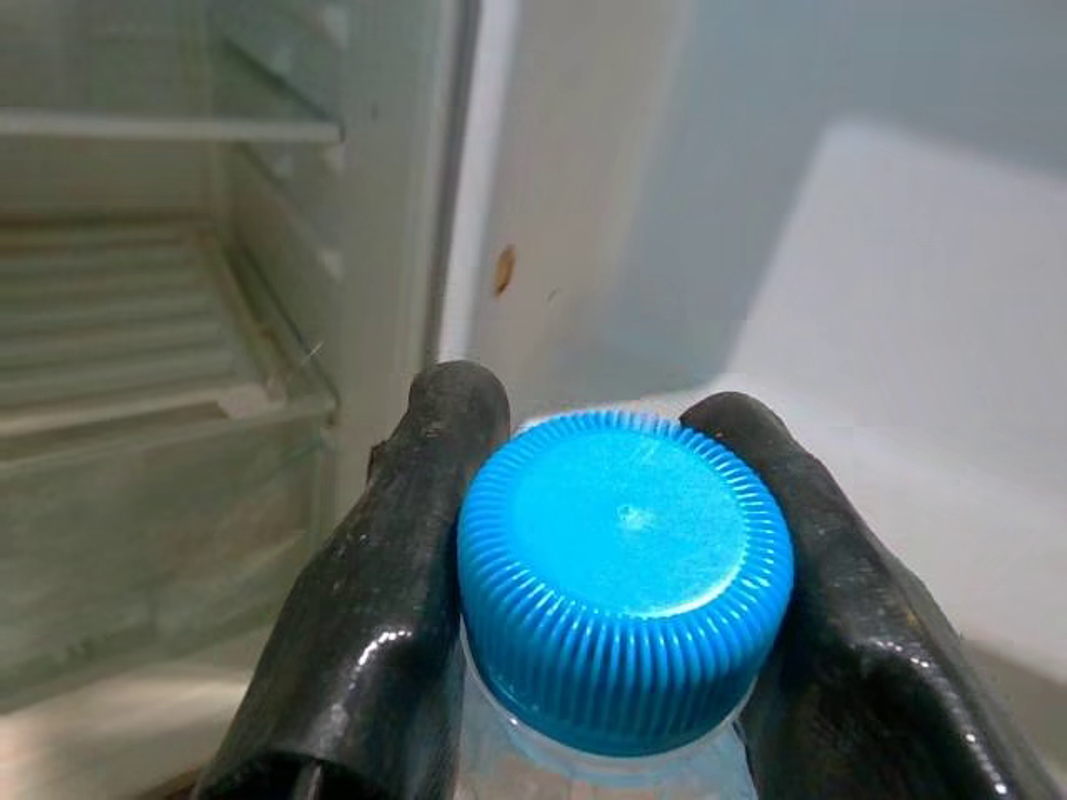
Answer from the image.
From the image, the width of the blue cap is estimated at 1.2 inches.
